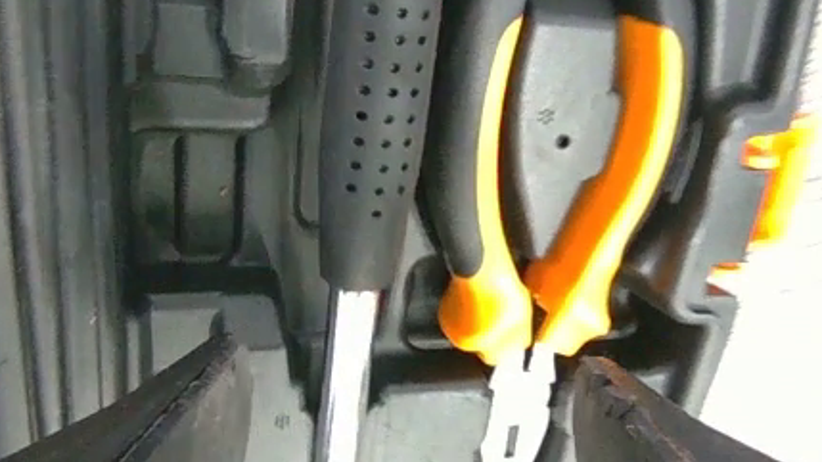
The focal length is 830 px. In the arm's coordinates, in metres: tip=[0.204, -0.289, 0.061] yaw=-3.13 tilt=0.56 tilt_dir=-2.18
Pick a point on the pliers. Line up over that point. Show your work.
Pliers: pixel (485, 309)
Going straight down, the gripper lands at: (373, 316)
Error right in the picture ≈ 0.027 m
Error up in the picture ≈ -0.005 m
Picture right, in the arm's axes = (cos(yaw), sin(yaw)) = (cos(-3.13), sin(-3.13)) = (-1.000, -0.012)
Picture up, in the arm's axes = (-sin(yaw), cos(yaw)) = (0.012, -1.000)
Move = error right · picture right + error up · picture up = 0.027 · (-1.000, -0.012) + (-0.005) · (0.012, -1.000) = (-0.027, 0.005) m
Target = tip + move = (0.204, -0.289) + (-0.027, 0.005) = (0.177, -0.284) m
Distance to move = √((-0.027)² + 0.005²) = 0.027 m
Already lined up (within 0.02 m)? 0.027 ≥ 0.02, so no
